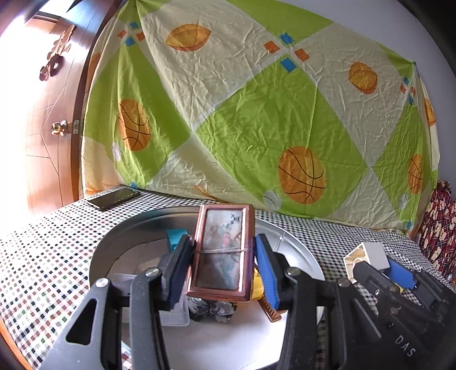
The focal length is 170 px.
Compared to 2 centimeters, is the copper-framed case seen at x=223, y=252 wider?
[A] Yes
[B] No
A
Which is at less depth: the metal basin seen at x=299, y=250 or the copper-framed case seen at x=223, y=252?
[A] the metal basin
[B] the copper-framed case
B
